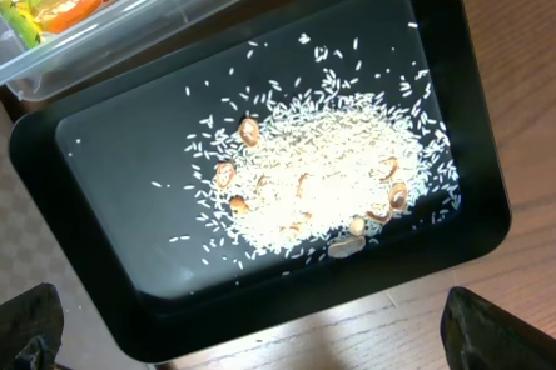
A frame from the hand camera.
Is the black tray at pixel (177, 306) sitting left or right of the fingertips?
left
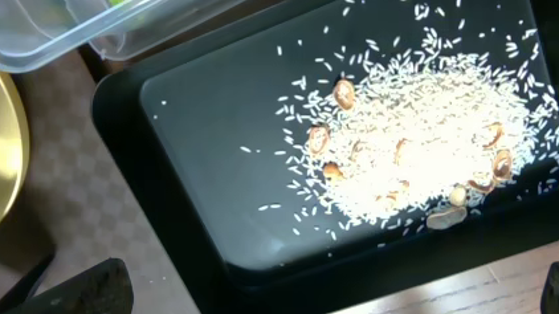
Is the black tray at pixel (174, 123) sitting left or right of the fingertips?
left
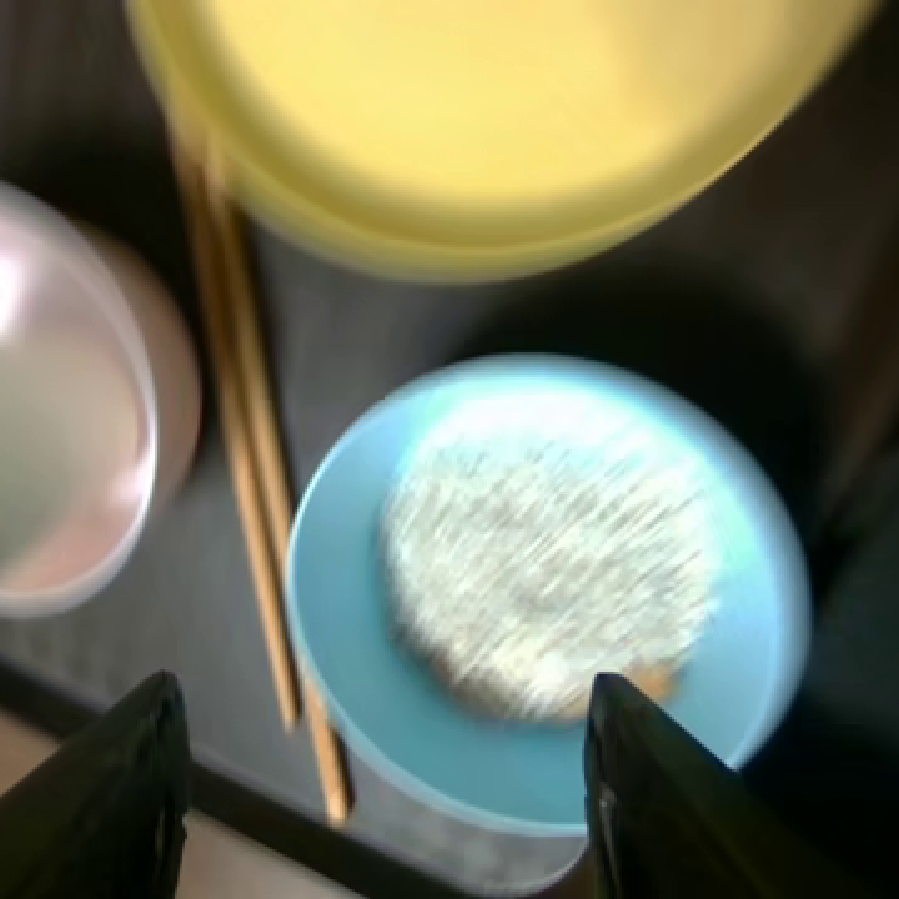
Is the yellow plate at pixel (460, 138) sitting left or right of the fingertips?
right
